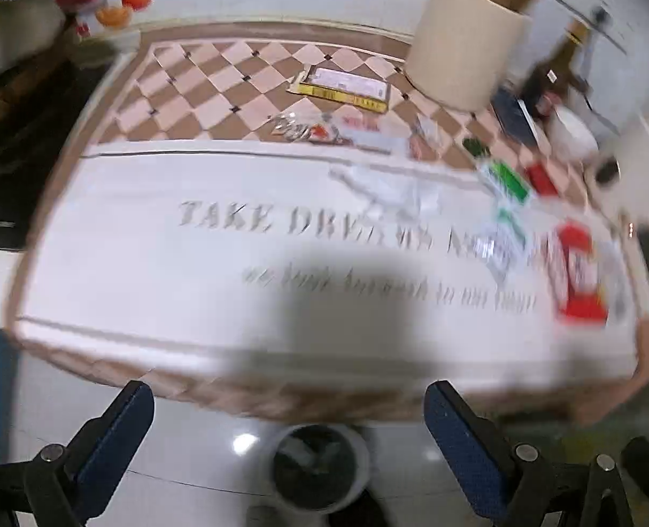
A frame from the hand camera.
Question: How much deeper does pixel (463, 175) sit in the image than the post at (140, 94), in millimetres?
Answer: Not in the image

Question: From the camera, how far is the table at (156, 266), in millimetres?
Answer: 301 mm

